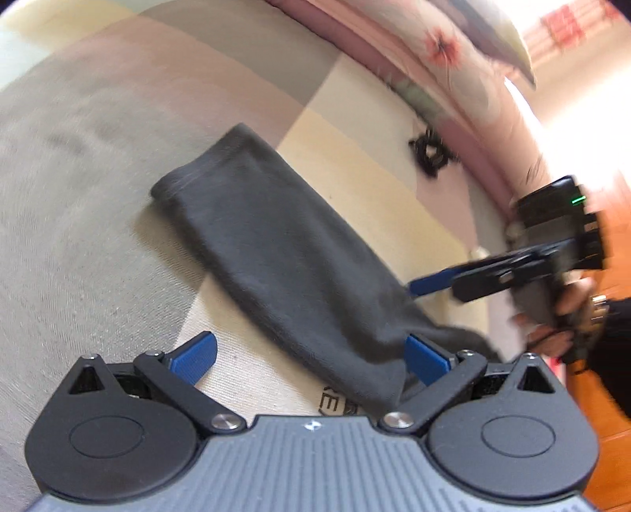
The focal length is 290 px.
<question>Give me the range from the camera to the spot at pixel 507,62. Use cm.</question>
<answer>~40.0cm</answer>
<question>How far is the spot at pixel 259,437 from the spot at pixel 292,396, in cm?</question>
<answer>~11.7cm</answer>
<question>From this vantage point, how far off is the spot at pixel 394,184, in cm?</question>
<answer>~32.5cm</answer>
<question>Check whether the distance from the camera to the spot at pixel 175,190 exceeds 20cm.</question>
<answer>no</answer>
